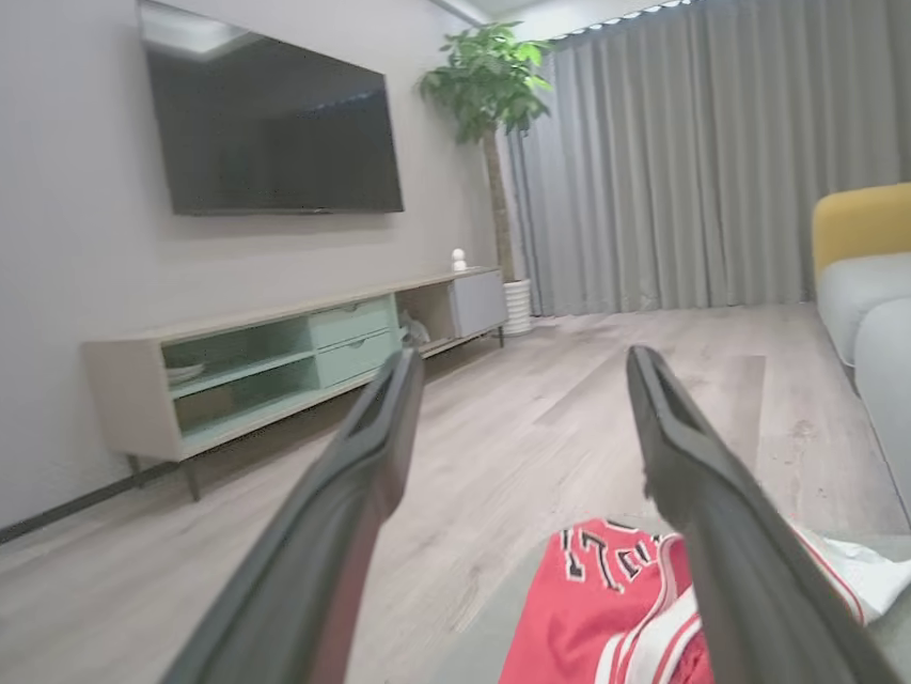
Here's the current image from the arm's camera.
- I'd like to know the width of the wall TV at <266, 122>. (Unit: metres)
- Around 0.717 m, I'd say.
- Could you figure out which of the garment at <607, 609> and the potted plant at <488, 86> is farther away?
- That would be the potted plant.
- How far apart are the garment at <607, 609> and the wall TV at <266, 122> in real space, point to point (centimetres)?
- Close to 225.9 cm.
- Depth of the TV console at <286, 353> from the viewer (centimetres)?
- Somewhere near 196.8 cm.
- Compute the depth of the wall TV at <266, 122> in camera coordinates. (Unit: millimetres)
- The depth is 2050 mm.
